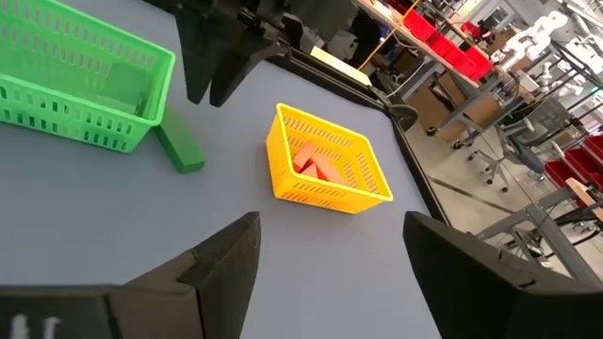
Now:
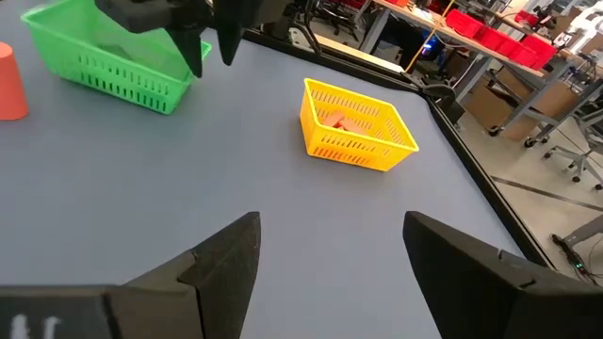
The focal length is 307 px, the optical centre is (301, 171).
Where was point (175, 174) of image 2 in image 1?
[111, 239]
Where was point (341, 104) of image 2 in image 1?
[314, 133]
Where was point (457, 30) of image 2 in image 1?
[413, 32]
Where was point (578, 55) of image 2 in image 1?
[508, 72]
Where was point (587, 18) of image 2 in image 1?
[519, 40]
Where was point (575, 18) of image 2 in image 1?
[510, 38]
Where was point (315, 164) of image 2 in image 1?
[283, 208]
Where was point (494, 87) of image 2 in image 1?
[435, 89]
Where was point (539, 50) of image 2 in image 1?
[478, 63]
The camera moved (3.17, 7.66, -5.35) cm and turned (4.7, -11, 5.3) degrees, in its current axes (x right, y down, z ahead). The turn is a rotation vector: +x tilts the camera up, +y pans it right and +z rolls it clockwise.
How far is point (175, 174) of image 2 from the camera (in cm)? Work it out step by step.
Same point in image 1: (111, 239)
Lens distortion: small
Corrected for the turn = (111, 239) rotated by (-4.7, 11, -5.3) degrees = (189, 272)
Shift in y = 272 − 174 = 98 px
Pixels from centre = 272 − 171 = 101 px
Depth = (focal length × move down − pixels from centre × move ahead) ÷ shift = (307 × 7.66 − 101 × (-5.35)) ÷ 98 = (2351.62 − (-540.35)) ÷ 98 = 2891.97 ÷ 98 = 29.5 cm
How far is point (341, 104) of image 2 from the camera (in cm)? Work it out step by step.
Same point in image 1: (314, 133)
Lens distortion: small
Corrected for the turn = (314, 133) rotated by (-4.7, 11, -5.3) degrees = (371, 154)
Shift in y = 154 − 104 = 50 px
Pixels from centre = 154 − 171 = -17 px
Depth = (focal length × move down − pixels from centre × move ahead) ÷ shift = (307 × 7.66 − (-17) × (-5.35)) ÷ 50 = (2351.62 − 90.95) ÷ 50 = 2260.67 ÷ 50 = 45.2 cm
